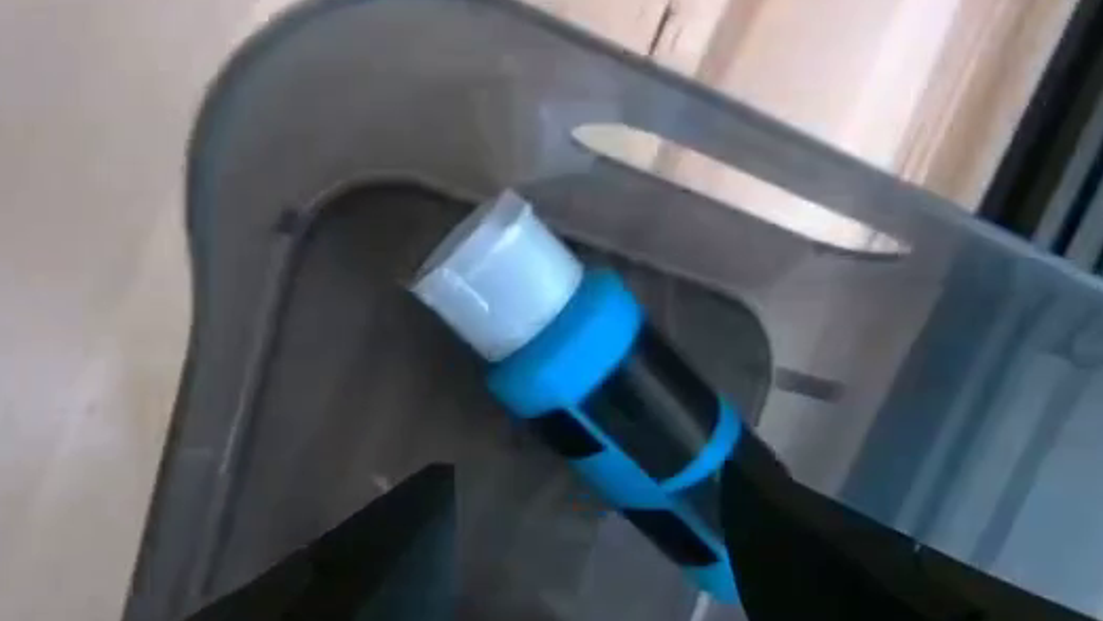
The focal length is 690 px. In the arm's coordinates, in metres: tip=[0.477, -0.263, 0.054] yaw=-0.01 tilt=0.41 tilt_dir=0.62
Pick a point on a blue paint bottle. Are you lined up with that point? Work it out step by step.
Blue paint bottle: at (603, 389)
Where the gripper would land: (551, 451)
Offset right in the image ≈ 0.007 m
Offset up in the image ≈ 0.012 m
Image right, in the arm's axes = (cos(yaw), sin(yaw)) = (cos(-0.01), sin(-0.01)) = (1.000, -0.010)
Image up, in the arm's axes = (-sin(yaw), cos(yaw)) = (0.010, 1.000)
Move = offset right * image right + offset up * image up = 0.007 * (1.000, -0.010) + 0.012 * (0.010, 1.000) = (0.007, 0.012) m
New position = tip + move = (0.477, -0.263) + (0.007, 0.012) = (0.484, -0.251) m
Length of the move = sqrt(0.007^2 + 0.012^2) = 0.014 m
Lined up (within 0.02 m)? 0.014 < 0.02, so yes
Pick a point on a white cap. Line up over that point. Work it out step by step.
White cap: at (501, 273)
Where the gripper would land: (551, 451)
Offset right in the image ≈ -0.011 m
Offset up in the image ≈ 0.033 m
Image right, in the arm's axes = (cos(yaw), sin(yaw)) = (cos(-0.01), sin(-0.01)) = (1.000, -0.010)
Image up, in the arm's axes = (-sin(yaw), cos(yaw)) = (0.010, 1.000)
Move = offset right * image right + offset up * image up = -0.011 * (1.000, -0.010) + 0.033 * (0.010, 1.000) = (-0.011, 0.033) m
New position = tip + move = (0.477, -0.263) + (-0.011, 0.033) = (0.466, -0.230) m
Length of the move = sqrt((-0.011)^2 + 0.033^2) = 0.035 m
Lined up before moving (within 0.02 m)? 0.035 >= 0.02, so no
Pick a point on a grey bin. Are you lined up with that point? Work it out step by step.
Grey bin: at (402, 102)
Where the gripper would land: (551, 451)
Offset right in the image ≈ -0.024 m
Offset up in the image ≈ 0.069 m
Image right, in the arm's axes = (cos(yaw), sin(yaw)) = (cos(-0.01), sin(-0.01)) = (1.000, -0.010)
Image up, in the arm's axes = (-sin(yaw), cos(yaw)) = (0.010, 1.000)
Move = offset right * image right + offset up * image up = -0.024 * (1.000, -0.010) + 0.069 * (0.010, 1.000) = (-0.023, 0.069) m
New position = tip + move = (0.477, -0.263) + (-0.023, 0.069) = (0.454, -0.194) m
Length of the move = sqrt((-0.023)^2 + 0.069^2) = 0.073 m
Lined up (within 0.02 m)? 0.073 >= 0.02, so no
